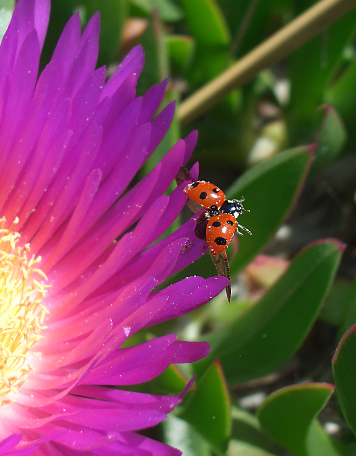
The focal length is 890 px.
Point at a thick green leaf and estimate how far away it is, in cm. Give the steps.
Location: (276, 318)
Edges: (225, 375), (340, 245)
Apparent span = sqrt((340 - 225)^2 + (375 - 245)^2) = 174 px
True span ≈ 1.9 cm
Depth = focal length * true span / apparent span = 890 * 1.9 / 174 = 9.7 cm
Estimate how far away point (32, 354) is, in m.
0.100
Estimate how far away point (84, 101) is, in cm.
9.0
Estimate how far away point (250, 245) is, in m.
0.098
